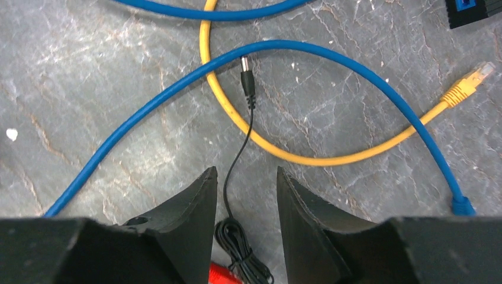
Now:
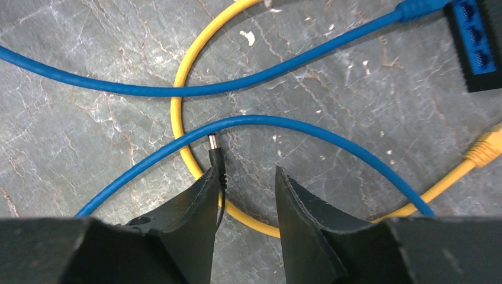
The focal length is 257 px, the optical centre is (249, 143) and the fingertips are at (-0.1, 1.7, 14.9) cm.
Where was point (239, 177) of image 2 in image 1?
[261, 101]
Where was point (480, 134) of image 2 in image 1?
[457, 66]
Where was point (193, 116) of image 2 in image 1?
[220, 42]
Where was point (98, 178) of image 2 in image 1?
[128, 103]
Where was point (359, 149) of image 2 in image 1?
[368, 71]
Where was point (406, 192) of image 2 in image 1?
[406, 112]
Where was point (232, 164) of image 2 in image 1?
[257, 89]
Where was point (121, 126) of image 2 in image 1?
[151, 51]
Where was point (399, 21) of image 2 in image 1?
out of view
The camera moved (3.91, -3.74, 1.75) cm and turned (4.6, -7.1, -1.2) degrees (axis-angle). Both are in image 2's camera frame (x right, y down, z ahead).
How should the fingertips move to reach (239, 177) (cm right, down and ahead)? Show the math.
Match in image 1: (261, 101)
Lens distortion: small
With the camera's turn undone = (261, 101) rotated by (-4.6, 7.1, 1.2) degrees = (294, 122)
Shift in x = 294 - 239 = 55 px
Pixels from centre = 294 - 249 = 45 px
Depth = (focal length * move right - pixels from centre * move ahead) / shift = (257 * 3.91 - 45 * 1.75) / 55 = (1004.87 - 78.75) / 55 = 926.12 / 55 = 16.8 cm
Right of the camera = (x - centre x) * depth / focal length = (239 - 249) * 16.8 / 257 = -0.7 cm
Down from the camera = (y - centre y) * depth / focal length = (177 - 143) * 16.8 / 257 = 2.2 cm
Offset = (right, down, depth) - fingertips = (-0.7, 2.2, 16.8) - (-0.1, 1.7, 14.9) = (-0.6, 0.5, 1.9) cm
Between the fingers? maybe
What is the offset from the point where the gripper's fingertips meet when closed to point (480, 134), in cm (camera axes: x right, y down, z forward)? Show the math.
Match in image 1: (457, 66)
Lens distortion: small
With the camera's turn undone = (457, 66) rotated by (-4.6, 7.1, 1.2) degrees = (512, 85)
Shift in y = 85 - 134 = -49 px
Pixels from centre = 85 - 143 = -58 px
Depth = (focal length * move down - pixels from centre * move ahead) / shift = (257 * (-3.74) - (-58) * 1.75) / (-49) = (-961.18 - (-101.5)) / (-49) = -859.68 / (-49) = 17.5 cm
Right of the camera: about 16.0 cm
Down from the camera: about -0.6 cm
Offset = (right, down, depth) - fingertips = (16.0, -0.6, 17.5) - (-0.1, 1.7, 14.9) = (16.1, -2.3, 2.6) cm
Between the fingers? no
